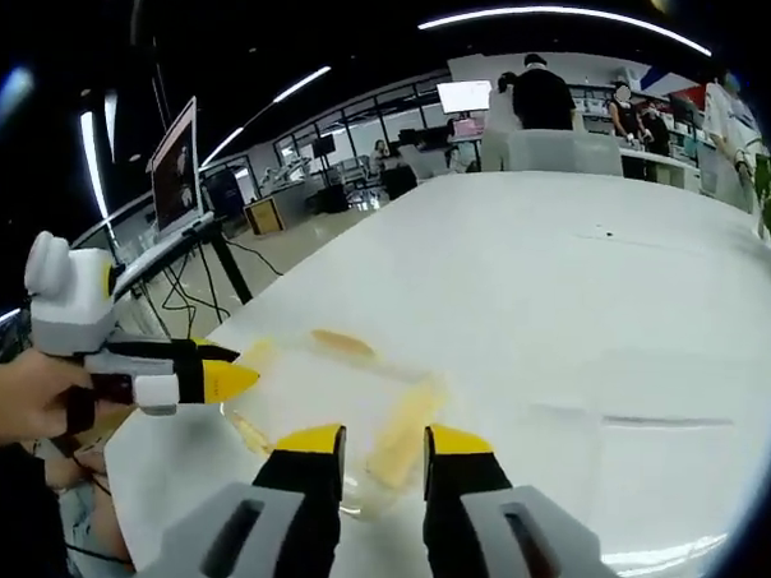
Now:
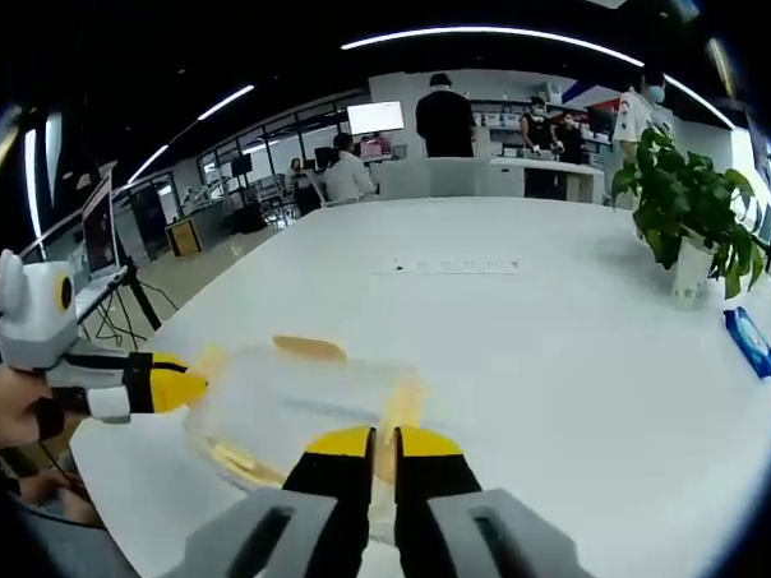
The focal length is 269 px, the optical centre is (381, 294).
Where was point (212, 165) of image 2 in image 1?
[290, 148]
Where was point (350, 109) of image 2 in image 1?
[440, 86]
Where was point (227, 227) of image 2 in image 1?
[311, 207]
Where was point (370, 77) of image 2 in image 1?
[449, 59]
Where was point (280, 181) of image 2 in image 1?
[364, 163]
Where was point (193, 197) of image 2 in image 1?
[273, 177]
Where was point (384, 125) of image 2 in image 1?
[475, 104]
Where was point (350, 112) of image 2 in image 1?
[440, 90]
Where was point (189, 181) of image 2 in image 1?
[267, 164]
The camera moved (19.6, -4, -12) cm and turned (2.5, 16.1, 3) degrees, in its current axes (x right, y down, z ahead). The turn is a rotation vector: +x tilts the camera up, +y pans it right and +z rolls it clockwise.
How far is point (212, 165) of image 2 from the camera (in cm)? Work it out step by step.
Match in image 1: (290, 148)
Lens distortion: too large to triangulate
Depth ≈ 461.5 cm
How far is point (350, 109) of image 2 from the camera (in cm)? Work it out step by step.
Match in image 1: (440, 86)
Lens distortion: too large to triangulate
Depth ≈ 233.4 cm
